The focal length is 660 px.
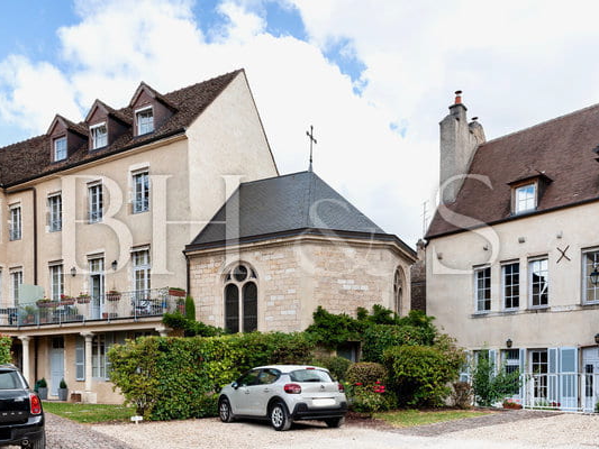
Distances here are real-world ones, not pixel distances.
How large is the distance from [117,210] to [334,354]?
1034 centimetres

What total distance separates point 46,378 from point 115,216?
731cm

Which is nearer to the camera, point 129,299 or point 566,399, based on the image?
point 566,399

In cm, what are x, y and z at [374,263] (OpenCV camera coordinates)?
(247, 128, 2193)

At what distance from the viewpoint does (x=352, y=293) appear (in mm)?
21432

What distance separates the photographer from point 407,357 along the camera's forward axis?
55.2ft

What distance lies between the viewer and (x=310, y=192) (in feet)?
75.0

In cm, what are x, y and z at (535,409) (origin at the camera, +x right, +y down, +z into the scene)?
(629, 493, 1792)

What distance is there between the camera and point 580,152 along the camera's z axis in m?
23.5

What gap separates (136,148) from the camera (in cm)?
2463

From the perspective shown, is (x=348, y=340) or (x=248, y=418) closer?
(x=248, y=418)

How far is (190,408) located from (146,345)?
190cm

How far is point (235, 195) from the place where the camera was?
25243mm

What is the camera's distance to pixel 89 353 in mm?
23950

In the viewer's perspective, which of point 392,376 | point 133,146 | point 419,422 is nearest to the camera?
point 419,422

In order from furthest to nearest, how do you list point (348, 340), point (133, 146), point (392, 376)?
point (133, 146) > point (348, 340) > point (392, 376)

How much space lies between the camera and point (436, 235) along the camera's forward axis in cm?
2594

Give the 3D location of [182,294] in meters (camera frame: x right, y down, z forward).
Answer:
(-3.99, 2.40, 22.52)

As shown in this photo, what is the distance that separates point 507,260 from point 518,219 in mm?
1521

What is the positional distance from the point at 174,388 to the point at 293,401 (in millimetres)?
3841

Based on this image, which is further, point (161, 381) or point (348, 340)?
point (348, 340)

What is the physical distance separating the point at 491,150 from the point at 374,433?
1794 centimetres

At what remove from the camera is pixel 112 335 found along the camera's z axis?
2463 centimetres
